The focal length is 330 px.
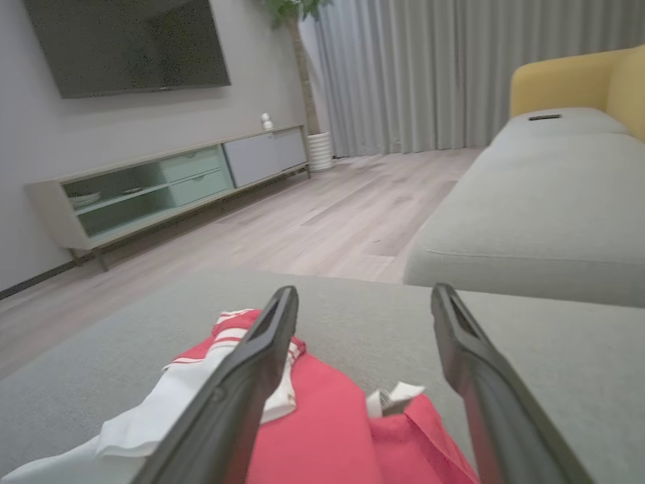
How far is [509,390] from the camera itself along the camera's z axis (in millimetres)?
66

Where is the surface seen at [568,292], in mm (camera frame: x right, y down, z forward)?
(361, 72, 443)

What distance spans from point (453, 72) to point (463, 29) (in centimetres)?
35.6

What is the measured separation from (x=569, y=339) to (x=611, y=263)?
0.865 ft

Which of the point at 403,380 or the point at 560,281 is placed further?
the point at 560,281

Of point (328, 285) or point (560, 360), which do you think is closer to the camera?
point (560, 360)

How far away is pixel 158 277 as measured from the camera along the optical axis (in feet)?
5.406

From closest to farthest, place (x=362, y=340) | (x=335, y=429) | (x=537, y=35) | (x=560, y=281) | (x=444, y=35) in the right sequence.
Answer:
(x=335, y=429) → (x=362, y=340) → (x=560, y=281) → (x=537, y=35) → (x=444, y=35)

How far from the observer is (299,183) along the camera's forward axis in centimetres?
312.8

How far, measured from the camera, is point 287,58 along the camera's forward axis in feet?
11.405

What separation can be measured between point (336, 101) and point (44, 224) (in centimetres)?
310.2

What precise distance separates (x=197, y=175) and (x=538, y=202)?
210.6 centimetres

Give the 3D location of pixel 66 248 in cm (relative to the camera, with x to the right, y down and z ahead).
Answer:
(-144.4, 4.1, 201.6)

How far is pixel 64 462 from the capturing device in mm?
210

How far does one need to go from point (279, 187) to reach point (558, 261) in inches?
112.28

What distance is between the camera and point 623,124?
1.439m

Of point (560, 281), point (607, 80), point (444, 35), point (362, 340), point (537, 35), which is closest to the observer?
point (362, 340)

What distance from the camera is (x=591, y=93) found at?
201.3 centimetres

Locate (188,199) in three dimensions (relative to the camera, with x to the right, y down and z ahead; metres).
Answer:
(-0.844, -0.261, 2.239)

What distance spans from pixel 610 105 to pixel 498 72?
1408mm

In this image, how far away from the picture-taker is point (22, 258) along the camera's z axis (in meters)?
1.858

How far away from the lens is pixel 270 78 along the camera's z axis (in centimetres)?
328.7
